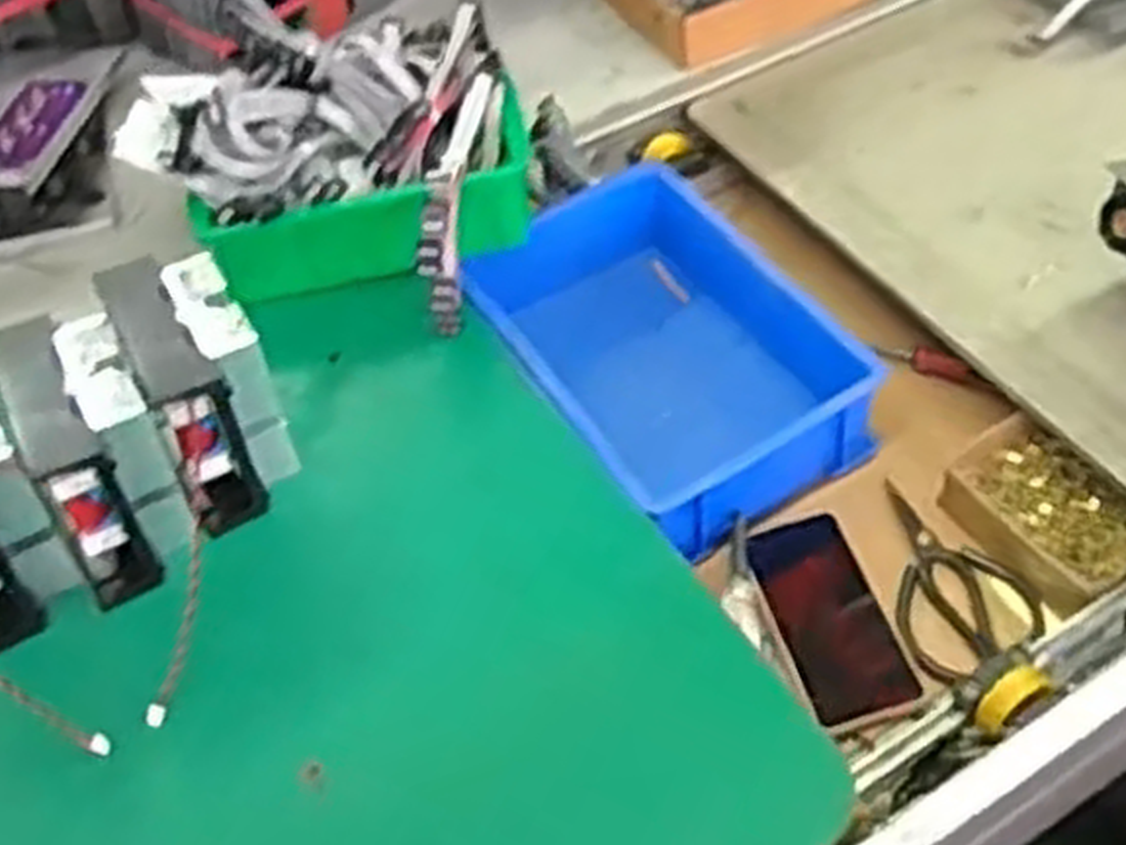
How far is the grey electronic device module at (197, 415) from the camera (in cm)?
84.7
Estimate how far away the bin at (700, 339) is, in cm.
98.6
